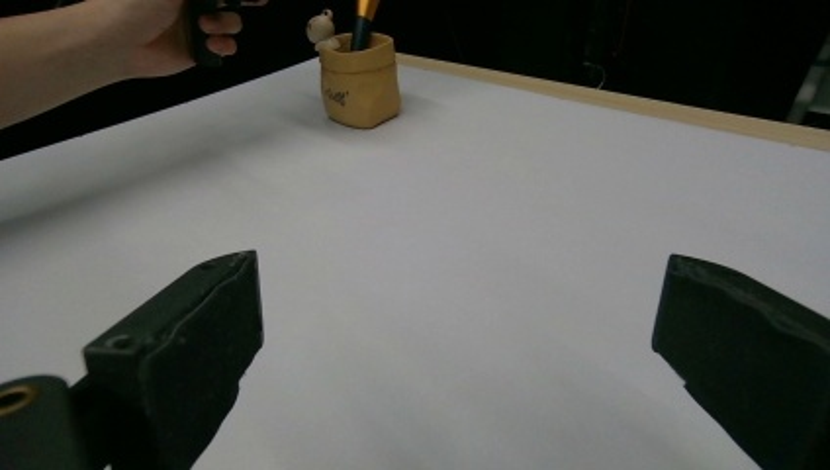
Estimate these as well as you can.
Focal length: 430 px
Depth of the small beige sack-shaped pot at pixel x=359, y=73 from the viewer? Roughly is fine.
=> It's 40 centimeters away.
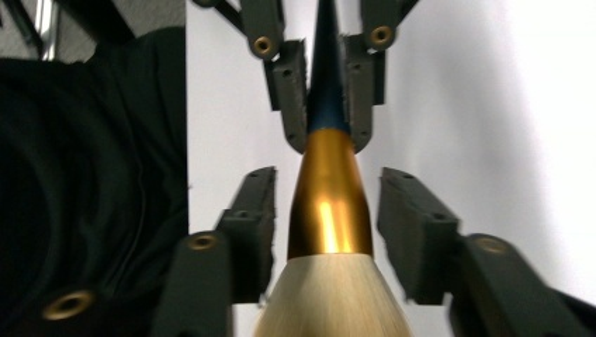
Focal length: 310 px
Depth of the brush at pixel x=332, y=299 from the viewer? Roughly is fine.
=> It's 6 centimeters away.
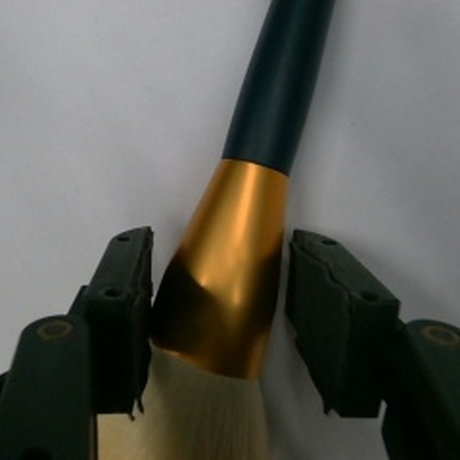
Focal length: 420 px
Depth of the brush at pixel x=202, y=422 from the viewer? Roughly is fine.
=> It's 8 centimeters away.
